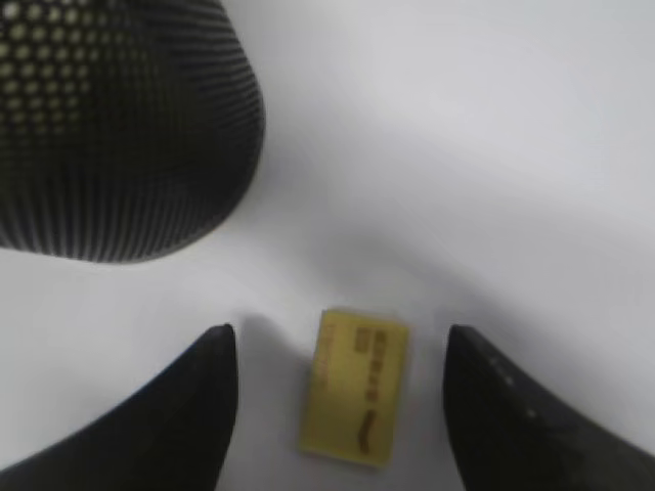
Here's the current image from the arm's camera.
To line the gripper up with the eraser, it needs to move 0.4 cm right.
